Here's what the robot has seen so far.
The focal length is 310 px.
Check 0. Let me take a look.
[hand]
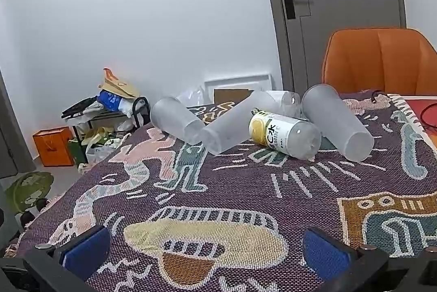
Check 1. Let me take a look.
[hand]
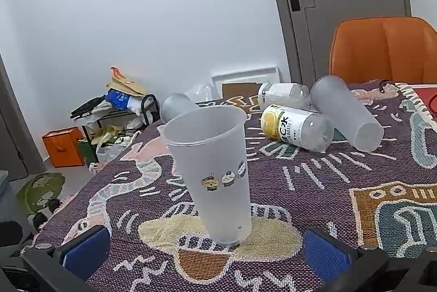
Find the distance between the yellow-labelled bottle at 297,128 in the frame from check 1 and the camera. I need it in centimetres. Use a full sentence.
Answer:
The depth at the yellow-labelled bottle at 297,128 in the frame from check 1 is 47.2 cm.
